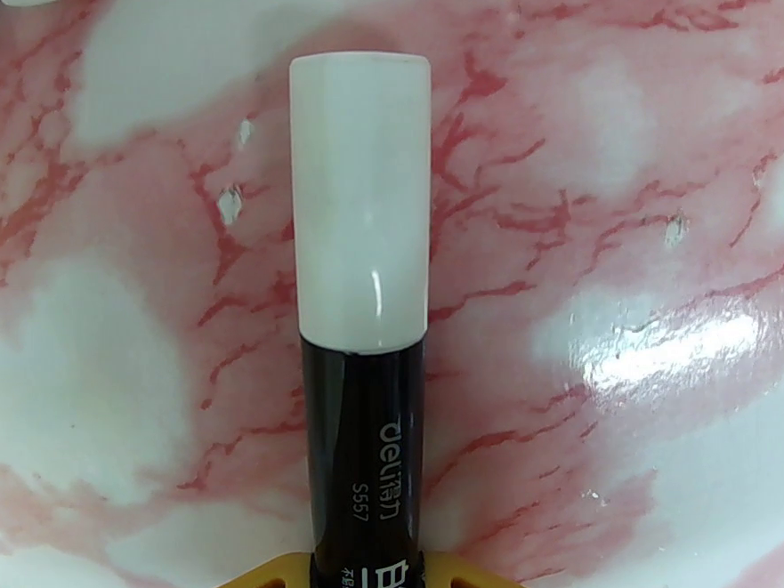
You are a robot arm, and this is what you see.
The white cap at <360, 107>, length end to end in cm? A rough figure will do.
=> 3
